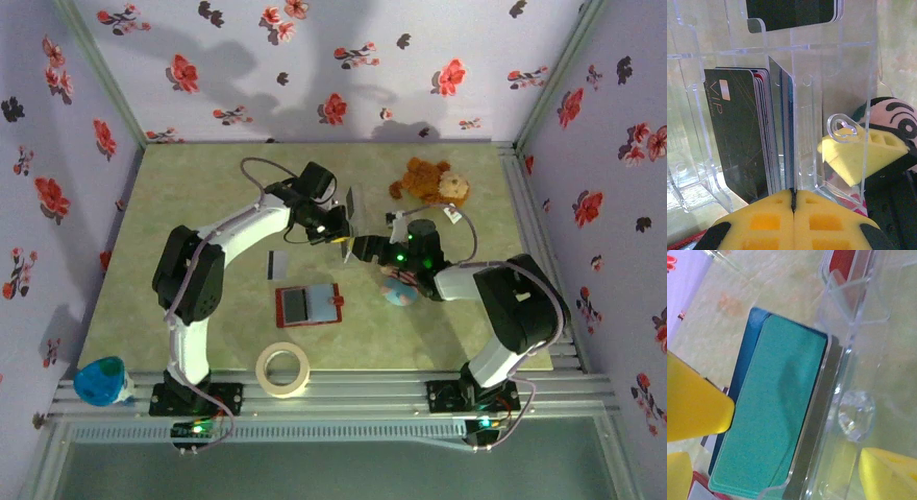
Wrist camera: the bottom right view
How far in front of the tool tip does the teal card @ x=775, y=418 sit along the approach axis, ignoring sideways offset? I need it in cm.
2.4cm.

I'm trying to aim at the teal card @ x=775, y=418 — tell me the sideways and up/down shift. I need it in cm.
0.0cm right, then 0.3cm up.

